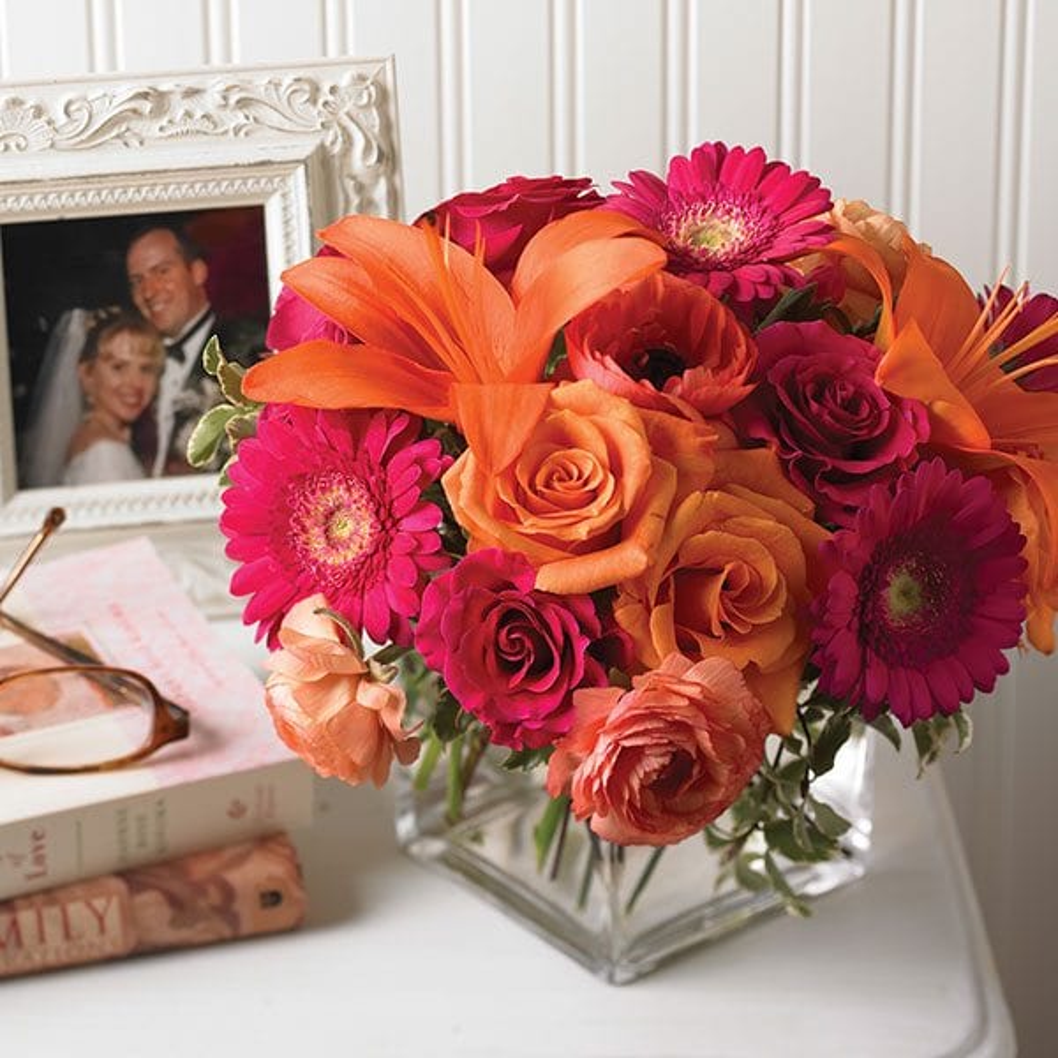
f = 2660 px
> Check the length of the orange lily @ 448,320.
150 millimetres
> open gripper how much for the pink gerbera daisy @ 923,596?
89 millimetres
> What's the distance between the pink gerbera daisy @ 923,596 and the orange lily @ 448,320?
192 millimetres
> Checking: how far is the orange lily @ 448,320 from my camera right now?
937 millimetres
